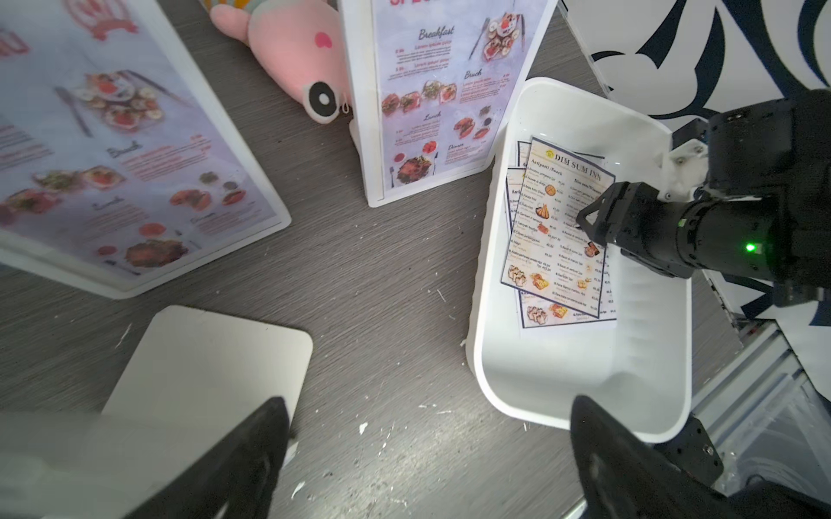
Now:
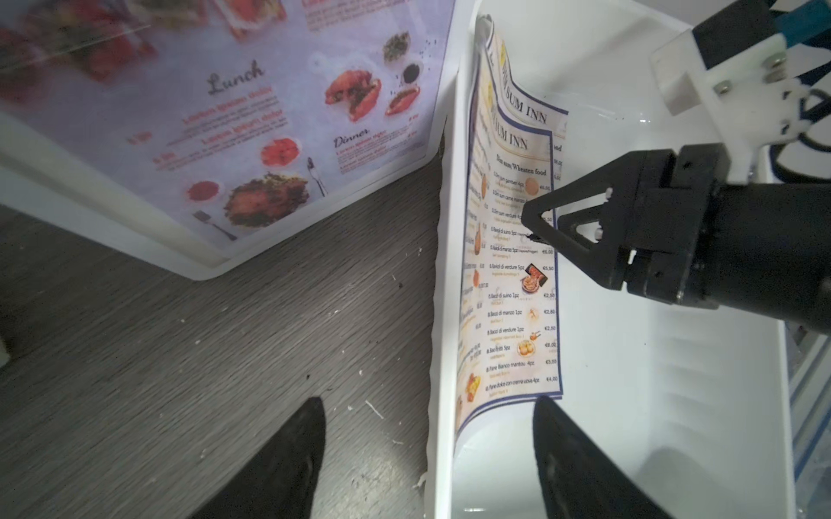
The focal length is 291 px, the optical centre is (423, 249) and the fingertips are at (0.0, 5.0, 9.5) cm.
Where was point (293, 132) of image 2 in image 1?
[437, 139]
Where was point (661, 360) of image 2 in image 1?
[624, 315]
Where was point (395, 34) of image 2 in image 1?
[485, 106]
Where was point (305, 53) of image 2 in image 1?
[454, 110]
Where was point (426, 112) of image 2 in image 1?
[490, 140]
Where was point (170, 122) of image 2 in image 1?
[409, 127]
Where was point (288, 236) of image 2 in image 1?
[410, 194]
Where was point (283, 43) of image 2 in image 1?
[450, 107]
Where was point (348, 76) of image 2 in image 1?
[464, 120]
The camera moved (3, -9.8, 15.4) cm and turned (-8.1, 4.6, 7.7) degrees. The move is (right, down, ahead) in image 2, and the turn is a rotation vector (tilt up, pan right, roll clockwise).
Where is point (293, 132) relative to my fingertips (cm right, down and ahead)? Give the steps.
Same point in image 1: (437, 139)
Lens distortion: small
With the camera's turn undone = (437, 139) rotated by (8.1, -4.6, -7.7) degrees = (395, 90)
Parallax in x = 395 - 293 = 102 px
Pixels from centre = 395 - 423 = -28 px
Depth = (focal length * move right - pixels from centre * move ahead) / parallax = (291 * 3 - (-28) * 15.4) / 102 = (873 - (-431.2)) / 102 = 1304.2 / 102 = 12.8 cm
Right of the camera: about -5.7 cm
Down from the camera: about -4.8 cm
From the fingertips = (right, down, depth) - fingertips = (-5.7, -4.8, 12.8) - (0.0, 5.0, 9.5) = (-5.7, -9.8, 3.3) cm
Between the fingers? no
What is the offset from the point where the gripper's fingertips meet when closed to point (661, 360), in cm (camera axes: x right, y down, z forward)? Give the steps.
Same point in image 1: (624, 315)
Lens distortion: small
With the camera's turn undone = (624, 315) rotated by (8.1, -4.6, -7.7) degrees = (592, 247)
Parallax in y = 247 - 360 = -113 px
Pixels from centre = 247 - 249 = -2 px
Depth = (focal length * move down - pixels from centre * move ahead) / parallax = (291 * (-9.8) - (-2) * 15.4) / (-113) = (-2851.8 - (-30.8)) / (-113) = -2821 / (-113) = 25.0 cm
Right of the camera: about 20.5 cm
Down from the camera: about 9.0 cm
From the fingertips = (right, down, depth) - fingertips = (20.5, 9.0, 25.0) - (0.0, 5.0, 9.5) = (20.5, 4.0, 15.5) cm
Between the fingers? no
